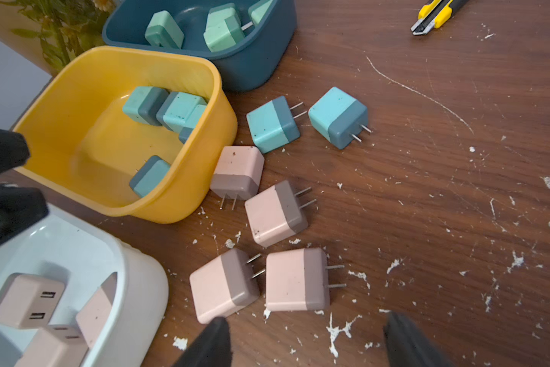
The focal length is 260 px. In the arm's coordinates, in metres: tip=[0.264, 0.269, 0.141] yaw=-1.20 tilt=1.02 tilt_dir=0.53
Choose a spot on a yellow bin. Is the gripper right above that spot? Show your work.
Yellow bin: pixel (145, 54)
Spot straight below the gripper: (339, 340)
Gap right in the picture ≈ -0.196 m
Gap up in the picture ≈ 0.267 m
Picture right, in the arm's axes = (cos(yaw), sin(yaw)) = (cos(-1.20), sin(-1.20)) = (0.362, -0.932)
Picture up, in the arm's axes = (-sin(yaw), cos(yaw)) = (0.932, 0.362)
Move = gap right · picture right + gap up · picture up = -0.196 · (0.362, -0.932) + 0.267 · (0.932, 0.362) = (0.178, 0.279) m
Target = tip + move = (0.264, 0.269) + (0.178, 0.279) = (0.442, 0.548) m
Length of the move = √(0.178² + 0.279²) = 0.331 m
Lined up (within 0.02 m)? 0.331 ≥ 0.02, so no
